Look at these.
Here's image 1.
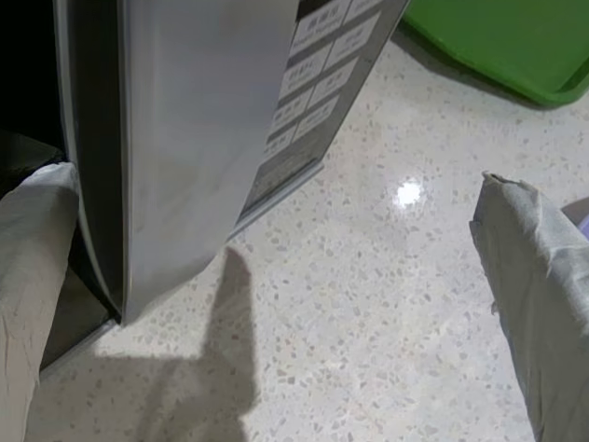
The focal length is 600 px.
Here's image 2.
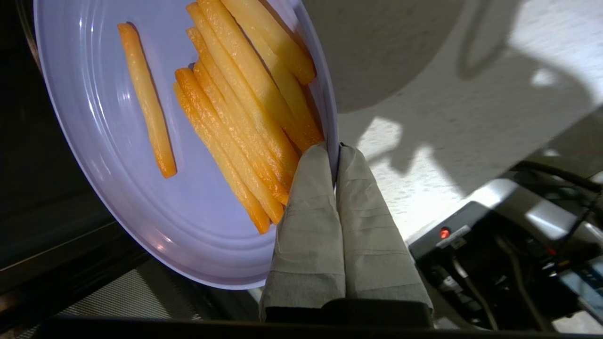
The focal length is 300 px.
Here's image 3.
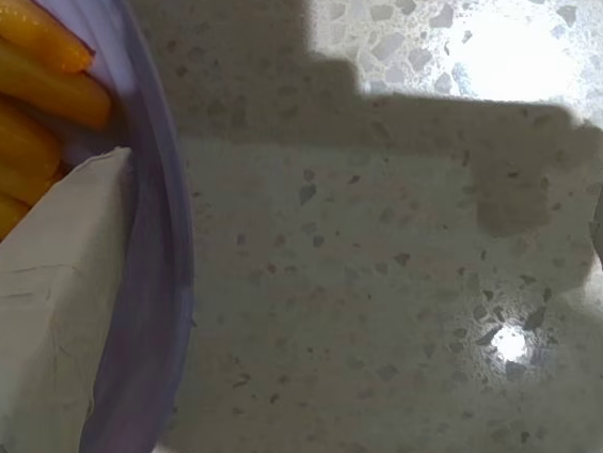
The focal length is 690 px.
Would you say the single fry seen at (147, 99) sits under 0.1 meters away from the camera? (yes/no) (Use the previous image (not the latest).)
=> No.
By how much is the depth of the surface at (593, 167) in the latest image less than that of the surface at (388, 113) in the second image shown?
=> 0.097 meters.
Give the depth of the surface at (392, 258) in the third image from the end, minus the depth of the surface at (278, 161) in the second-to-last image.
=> 0.174 meters.
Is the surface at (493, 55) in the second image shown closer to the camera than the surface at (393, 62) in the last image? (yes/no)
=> No.
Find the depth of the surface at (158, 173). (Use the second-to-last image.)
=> 0.206 meters.
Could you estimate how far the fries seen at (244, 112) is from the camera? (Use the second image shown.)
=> 0.153 meters.
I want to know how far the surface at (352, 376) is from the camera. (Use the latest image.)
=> 0.164 meters.
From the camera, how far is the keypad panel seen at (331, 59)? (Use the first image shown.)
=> 0.196 meters.
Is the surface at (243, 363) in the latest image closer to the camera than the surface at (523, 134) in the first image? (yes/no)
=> Yes.
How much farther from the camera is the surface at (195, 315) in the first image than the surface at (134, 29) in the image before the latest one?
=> 0.101 meters.
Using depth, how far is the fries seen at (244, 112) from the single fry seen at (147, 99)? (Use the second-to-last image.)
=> 0.075 meters.
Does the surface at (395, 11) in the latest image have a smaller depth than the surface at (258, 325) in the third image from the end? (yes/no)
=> Yes.
